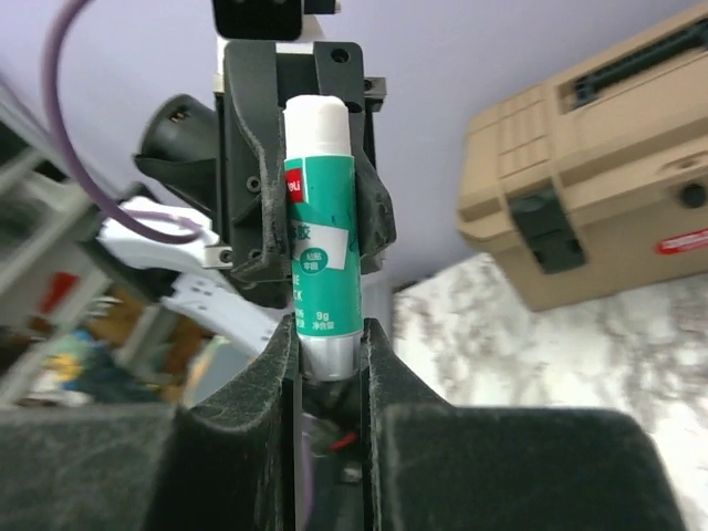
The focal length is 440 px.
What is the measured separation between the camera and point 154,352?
2.49m

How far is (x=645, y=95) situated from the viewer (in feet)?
1.37

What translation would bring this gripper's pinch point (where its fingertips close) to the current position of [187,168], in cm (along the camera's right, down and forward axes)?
(-9.6, -7.9, 10.9)

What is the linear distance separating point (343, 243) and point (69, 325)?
7.932 ft

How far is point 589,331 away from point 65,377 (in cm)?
208.8

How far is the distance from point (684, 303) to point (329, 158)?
1.743 feet

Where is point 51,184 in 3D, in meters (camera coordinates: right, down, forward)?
(-1.678, -0.463, 2.350)

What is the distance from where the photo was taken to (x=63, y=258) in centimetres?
244.3

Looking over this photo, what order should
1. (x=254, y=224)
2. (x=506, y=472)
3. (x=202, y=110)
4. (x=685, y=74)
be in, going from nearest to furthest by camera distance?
1. (x=506, y=472)
2. (x=254, y=224)
3. (x=202, y=110)
4. (x=685, y=74)

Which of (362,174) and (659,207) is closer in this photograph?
(362,174)

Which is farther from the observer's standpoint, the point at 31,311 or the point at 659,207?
the point at 31,311

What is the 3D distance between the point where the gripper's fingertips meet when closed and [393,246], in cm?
67.5

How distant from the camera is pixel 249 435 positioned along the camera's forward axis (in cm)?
6.2

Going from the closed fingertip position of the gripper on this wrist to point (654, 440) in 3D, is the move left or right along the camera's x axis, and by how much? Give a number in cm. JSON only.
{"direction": "right", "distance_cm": 2.8}

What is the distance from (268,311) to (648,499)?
0.54m

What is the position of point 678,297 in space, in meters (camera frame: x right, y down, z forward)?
(0.368, 0.032, 0.490)

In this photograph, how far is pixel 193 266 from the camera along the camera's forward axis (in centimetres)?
39.8

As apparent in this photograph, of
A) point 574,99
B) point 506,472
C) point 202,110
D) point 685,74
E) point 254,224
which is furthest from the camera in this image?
point 574,99

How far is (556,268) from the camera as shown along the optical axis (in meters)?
0.48

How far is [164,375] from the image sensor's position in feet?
7.96

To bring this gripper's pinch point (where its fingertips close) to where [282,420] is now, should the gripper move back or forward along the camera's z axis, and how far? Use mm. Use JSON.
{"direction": "back", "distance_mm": 58}

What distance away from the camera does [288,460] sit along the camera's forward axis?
0.10 metres

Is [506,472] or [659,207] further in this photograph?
[659,207]

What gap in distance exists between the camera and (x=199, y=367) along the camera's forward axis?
3.429ft

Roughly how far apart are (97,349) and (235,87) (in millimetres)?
2219

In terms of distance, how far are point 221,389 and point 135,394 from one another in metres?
2.24

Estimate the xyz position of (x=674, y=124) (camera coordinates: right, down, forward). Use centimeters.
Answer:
(28.1, -12.8, 38.0)
